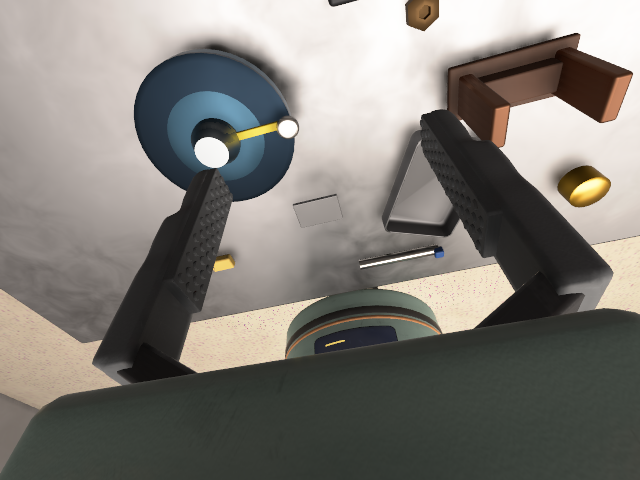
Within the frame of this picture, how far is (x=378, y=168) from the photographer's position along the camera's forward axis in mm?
414

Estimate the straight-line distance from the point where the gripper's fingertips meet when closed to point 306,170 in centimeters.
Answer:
28.6

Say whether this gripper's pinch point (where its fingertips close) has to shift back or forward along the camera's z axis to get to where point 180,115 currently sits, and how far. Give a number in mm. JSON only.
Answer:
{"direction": "forward", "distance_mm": 181}

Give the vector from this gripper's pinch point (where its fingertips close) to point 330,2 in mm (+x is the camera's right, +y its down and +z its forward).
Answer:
(9, -173, 150)

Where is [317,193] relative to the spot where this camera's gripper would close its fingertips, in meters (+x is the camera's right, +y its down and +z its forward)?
(-0.003, -0.030, 0.305)

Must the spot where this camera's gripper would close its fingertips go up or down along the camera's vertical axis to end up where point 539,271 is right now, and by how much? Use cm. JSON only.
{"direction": "down", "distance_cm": 3.9}

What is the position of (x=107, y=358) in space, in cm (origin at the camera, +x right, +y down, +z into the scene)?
(-4.7, 2.6, 7.2)

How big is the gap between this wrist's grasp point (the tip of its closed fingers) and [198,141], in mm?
215

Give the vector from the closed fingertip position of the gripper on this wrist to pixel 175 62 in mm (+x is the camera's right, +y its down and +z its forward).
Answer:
(-125, -122, 152)

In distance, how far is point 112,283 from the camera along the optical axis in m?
0.539

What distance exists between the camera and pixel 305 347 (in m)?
0.597

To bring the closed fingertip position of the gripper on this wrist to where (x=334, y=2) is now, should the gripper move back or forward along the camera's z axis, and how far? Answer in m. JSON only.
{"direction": "forward", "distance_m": 0.150}

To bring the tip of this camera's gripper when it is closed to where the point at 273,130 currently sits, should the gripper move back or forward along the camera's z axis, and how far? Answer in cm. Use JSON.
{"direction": "forward", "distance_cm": 19.0}

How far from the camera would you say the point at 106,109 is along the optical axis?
1.147ft

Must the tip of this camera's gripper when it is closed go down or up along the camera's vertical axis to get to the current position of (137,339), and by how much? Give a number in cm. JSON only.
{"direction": "down", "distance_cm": 5.6}

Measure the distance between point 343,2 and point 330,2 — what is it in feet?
0.037

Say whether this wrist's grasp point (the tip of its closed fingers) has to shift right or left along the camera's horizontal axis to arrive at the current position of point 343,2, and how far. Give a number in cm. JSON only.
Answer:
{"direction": "right", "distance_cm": 2.1}

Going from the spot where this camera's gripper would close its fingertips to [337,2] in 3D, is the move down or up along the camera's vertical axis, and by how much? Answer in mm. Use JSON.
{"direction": "up", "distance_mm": 173}
